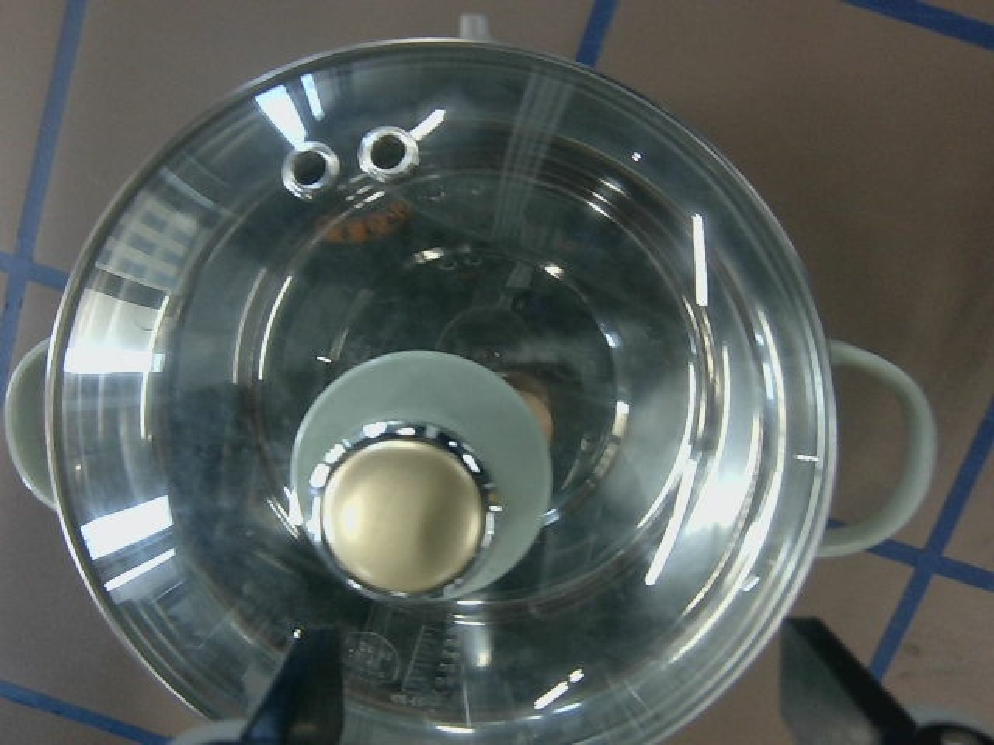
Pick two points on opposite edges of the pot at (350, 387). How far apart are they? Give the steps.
Actual size ≈ 23.6 cm
Opposite edges: (180, 137), (707, 703)
Size in the image = √((707 - 180)² + (703 - 137)²) = 773 px
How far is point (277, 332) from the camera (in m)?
0.264
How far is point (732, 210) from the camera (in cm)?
21.4
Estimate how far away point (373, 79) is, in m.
0.212
